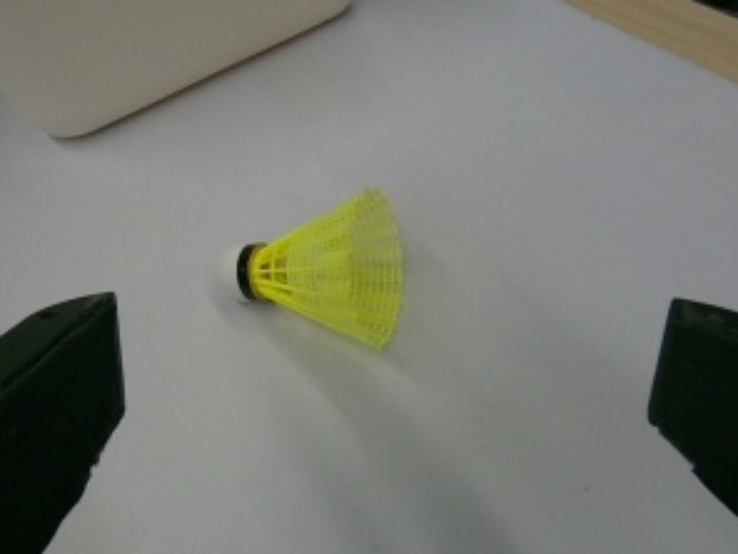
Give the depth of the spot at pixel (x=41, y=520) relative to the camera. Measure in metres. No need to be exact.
The spot at pixel (x=41, y=520) sits about 0.07 metres away.

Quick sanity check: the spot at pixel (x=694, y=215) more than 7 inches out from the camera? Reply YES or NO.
YES.

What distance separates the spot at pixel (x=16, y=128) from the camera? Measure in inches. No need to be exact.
Estimated at 13 inches.

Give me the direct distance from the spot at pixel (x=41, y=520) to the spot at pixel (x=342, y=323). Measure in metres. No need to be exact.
About 0.17 metres apart.

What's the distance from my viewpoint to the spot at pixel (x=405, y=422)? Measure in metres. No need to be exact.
Approximately 0.22 metres.

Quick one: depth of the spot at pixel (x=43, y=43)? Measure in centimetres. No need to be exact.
27 centimetres, roughly.

